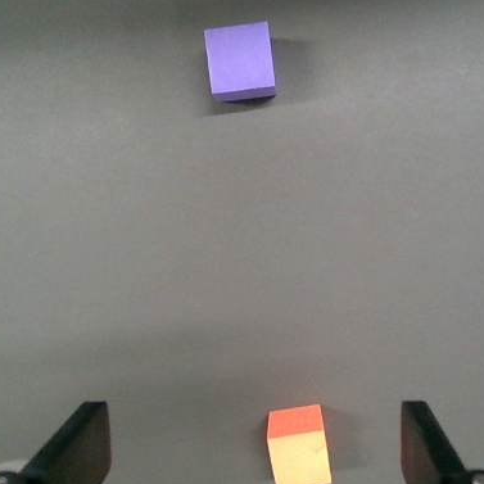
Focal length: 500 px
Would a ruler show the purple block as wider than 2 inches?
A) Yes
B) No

A

